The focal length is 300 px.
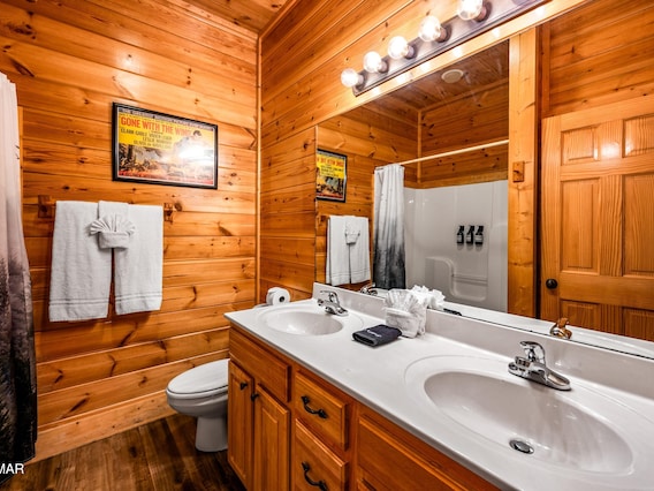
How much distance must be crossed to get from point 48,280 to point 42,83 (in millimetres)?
1073

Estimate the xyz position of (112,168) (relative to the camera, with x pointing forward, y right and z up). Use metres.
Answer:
(1.90, -1.29, 0.46)

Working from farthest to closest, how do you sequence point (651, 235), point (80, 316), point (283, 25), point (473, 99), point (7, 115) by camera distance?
point (283, 25) > point (80, 316) > point (7, 115) > point (473, 99) > point (651, 235)

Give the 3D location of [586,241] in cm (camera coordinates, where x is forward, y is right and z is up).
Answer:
(85, 77, 1)

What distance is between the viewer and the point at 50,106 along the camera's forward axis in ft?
5.72

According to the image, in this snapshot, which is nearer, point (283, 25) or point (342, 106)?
point (342, 106)

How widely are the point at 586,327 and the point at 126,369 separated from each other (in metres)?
2.38

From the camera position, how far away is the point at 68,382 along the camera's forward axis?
1.81 m

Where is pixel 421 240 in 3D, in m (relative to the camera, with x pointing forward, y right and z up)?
(1.32, 0.43, 0.02)

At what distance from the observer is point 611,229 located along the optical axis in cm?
81

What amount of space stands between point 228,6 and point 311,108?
3.29 ft

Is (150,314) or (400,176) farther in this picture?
(150,314)

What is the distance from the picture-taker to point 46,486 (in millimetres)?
1528

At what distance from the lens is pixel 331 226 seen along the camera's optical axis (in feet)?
5.91

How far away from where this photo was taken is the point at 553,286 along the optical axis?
929 millimetres

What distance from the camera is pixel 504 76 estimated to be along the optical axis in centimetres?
104

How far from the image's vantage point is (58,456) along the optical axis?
1734 mm

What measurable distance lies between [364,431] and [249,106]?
7.74 ft

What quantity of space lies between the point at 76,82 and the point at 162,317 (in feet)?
4.86

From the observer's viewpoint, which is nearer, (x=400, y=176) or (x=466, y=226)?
(x=466, y=226)

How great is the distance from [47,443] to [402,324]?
2.05 metres

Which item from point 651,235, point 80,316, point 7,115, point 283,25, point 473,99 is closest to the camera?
point 651,235

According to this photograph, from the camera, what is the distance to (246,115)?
2380 millimetres
